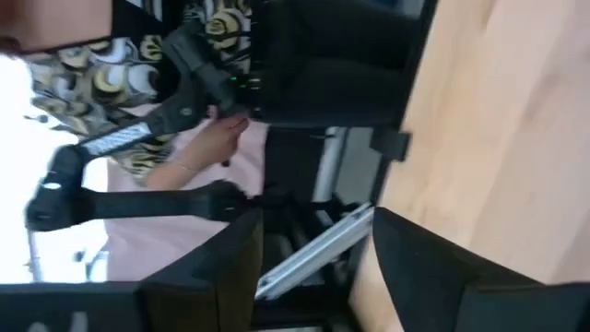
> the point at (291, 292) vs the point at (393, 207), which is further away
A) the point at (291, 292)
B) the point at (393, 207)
A
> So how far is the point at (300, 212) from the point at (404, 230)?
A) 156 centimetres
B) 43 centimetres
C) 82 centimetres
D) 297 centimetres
B
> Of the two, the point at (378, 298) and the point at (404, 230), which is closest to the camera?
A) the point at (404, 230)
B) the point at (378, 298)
A
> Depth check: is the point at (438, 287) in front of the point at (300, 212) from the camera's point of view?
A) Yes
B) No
A
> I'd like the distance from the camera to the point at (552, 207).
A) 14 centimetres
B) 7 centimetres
A
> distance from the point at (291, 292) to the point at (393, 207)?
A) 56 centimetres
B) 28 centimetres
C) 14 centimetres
C
